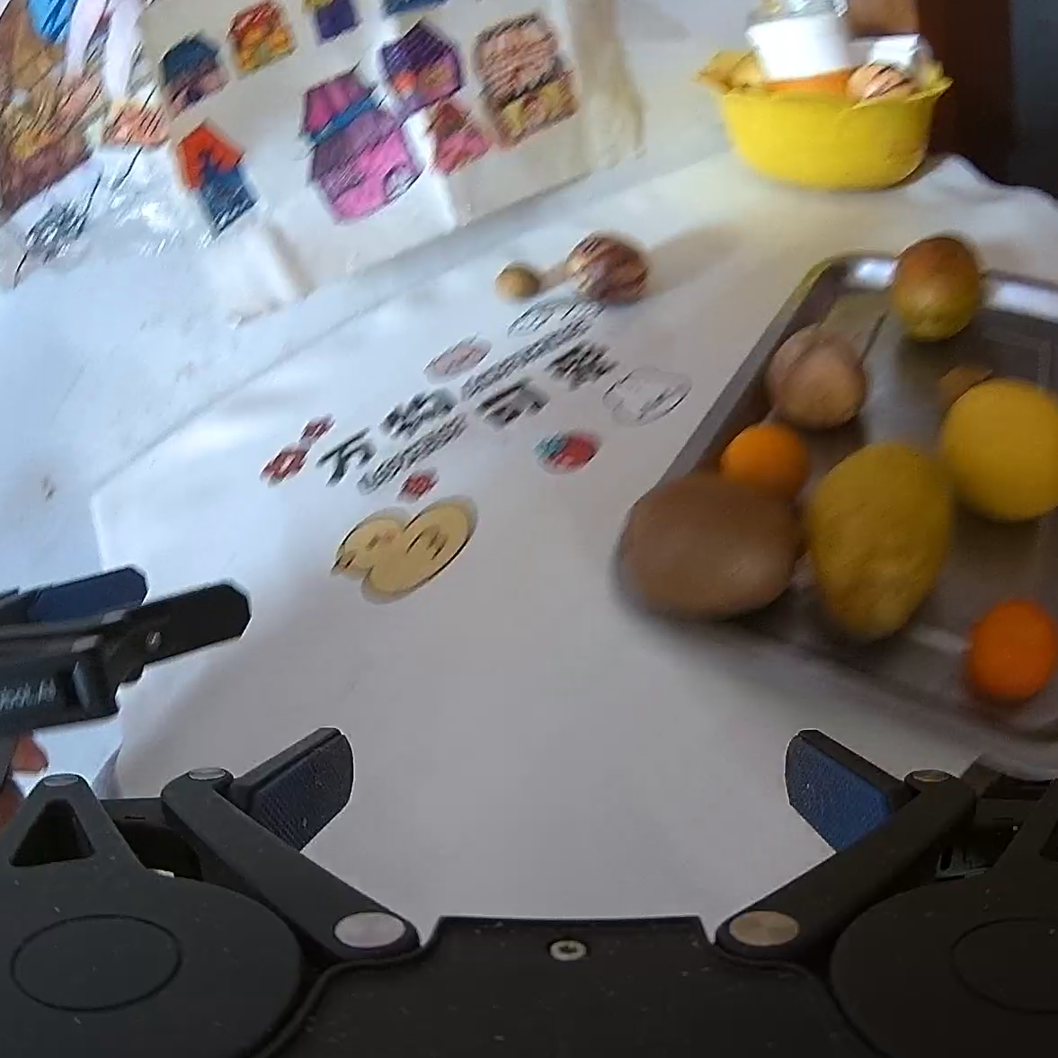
Passing an item from the spot of the oblong yellow fruit @ (876, 540) to the spot of the brown kiwi, which image direction does it move: left or right?
Left

Which side should I shove the brown kiwi from, left or right, so it slides out of the frame across the more distant side edge?
Right

